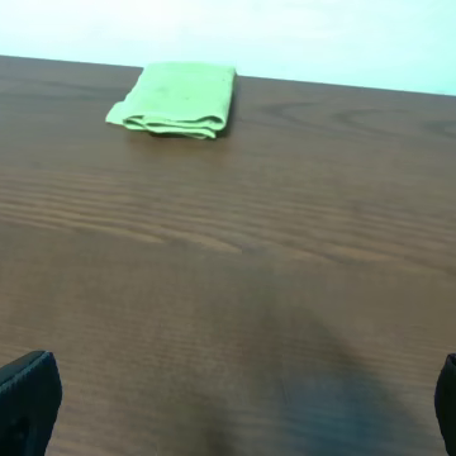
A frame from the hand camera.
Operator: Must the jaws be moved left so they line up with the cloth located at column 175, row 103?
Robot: Yes.
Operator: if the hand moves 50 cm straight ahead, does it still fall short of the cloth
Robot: No.
